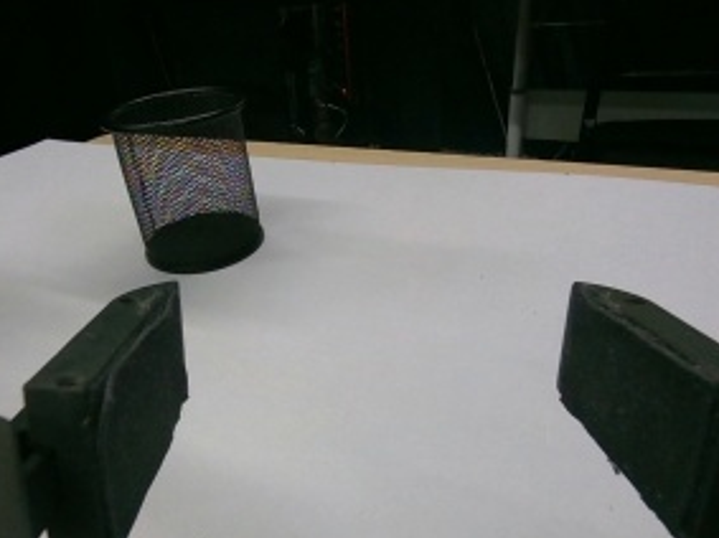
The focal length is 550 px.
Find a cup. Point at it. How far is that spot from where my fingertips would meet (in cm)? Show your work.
Where the fingertips would meet: at (367, 312), depth ≈ 11.2 cm
Cup: at (176, 128), depth ≈ 30.6 cm
Ahead = object depth − fingertip depth = 30.6 − 11.2 = 19.4 cm
Right of the fingertips ≈ -9.1 cm
Down from the fingertips ≈ -9.1 cm
Total distance = √(ahead² + right² + down²) = √(19.4² + (-9.1)² + (-9.1)²) = 23.3 cm
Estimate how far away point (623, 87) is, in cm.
152.0
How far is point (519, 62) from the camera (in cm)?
155.5
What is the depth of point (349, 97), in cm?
209.6
